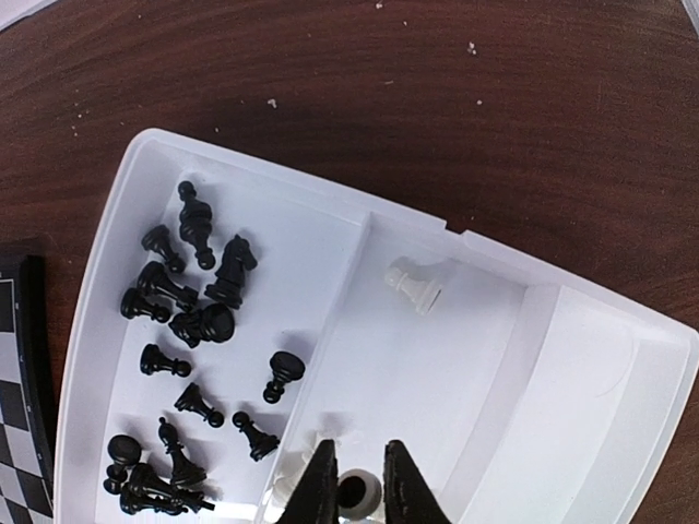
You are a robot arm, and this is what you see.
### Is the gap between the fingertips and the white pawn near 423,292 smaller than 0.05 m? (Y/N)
N

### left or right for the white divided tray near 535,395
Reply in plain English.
The side of the gripper that the white divided tray near 535,395 is on is the right.

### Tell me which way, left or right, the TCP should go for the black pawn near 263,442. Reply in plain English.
In the photo, the black pawn near 263,442 is found to the left of the gripper.

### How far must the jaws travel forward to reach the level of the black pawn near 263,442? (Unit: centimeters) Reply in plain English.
Depth-wise, along the approach, the black pawn near 263,442 lies in front of the fingers by 4.1 cm.

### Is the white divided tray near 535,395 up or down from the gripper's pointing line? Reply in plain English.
For pointing at the white divided tray near 535,395, the required vertical shift in gripper coordinates is down.

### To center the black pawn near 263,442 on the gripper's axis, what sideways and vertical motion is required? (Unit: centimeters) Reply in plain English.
In the tool frame, pointing the fingers straight at the black pawn near 263,442 calls for a shift of 4.2 cm left and 4.8 cm down.

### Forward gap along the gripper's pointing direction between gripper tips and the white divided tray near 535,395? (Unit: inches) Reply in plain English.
The forward distance from the fingertips along the tool axis to the white divided tray near 535,395 is 2.1 in.

